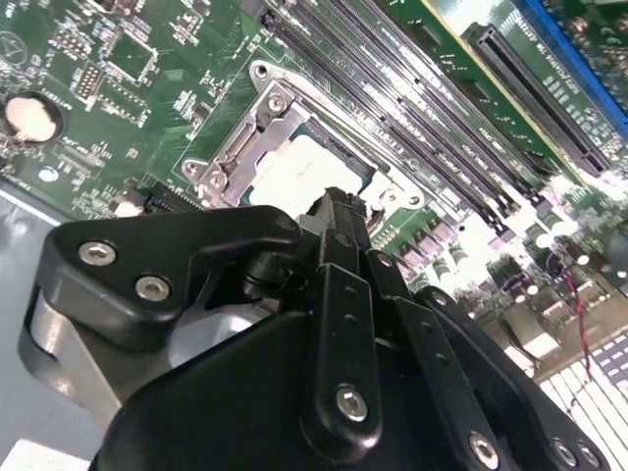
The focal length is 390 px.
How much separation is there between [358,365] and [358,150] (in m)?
0.124

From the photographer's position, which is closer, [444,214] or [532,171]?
[532,171]

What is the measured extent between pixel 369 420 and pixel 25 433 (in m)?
0.128

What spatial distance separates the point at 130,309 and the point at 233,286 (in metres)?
0.042

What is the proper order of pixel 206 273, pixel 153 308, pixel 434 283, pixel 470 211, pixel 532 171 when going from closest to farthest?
pixel 153 308 < pixel 206 273 < pixel 532 171 < pixel 470 211 < pixel 434 283

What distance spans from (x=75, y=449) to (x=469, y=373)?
0.133 m

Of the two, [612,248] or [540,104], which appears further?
[612,248]

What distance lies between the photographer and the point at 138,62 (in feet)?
0.528

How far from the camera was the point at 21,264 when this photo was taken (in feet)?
0.545

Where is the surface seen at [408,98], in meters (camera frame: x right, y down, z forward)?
(0.042, -0.058, 0.167)

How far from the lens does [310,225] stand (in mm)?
130

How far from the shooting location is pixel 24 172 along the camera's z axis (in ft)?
0.608

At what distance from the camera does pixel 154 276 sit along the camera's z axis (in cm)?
7.2

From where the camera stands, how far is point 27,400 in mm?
134

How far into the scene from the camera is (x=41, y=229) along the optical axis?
0.608 feet

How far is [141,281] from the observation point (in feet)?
0.229

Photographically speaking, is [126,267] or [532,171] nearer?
[126,267]

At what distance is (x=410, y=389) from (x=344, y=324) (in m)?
0.019

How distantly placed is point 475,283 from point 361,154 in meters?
0.105

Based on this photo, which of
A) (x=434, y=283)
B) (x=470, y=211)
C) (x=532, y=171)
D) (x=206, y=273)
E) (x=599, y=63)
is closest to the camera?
(x=206, y=273)

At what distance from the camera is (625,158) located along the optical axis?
0.183 metres

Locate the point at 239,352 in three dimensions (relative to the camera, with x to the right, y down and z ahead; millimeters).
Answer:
(-13, 21, 70)

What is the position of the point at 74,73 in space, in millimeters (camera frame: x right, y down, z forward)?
(-101, -68, 163)
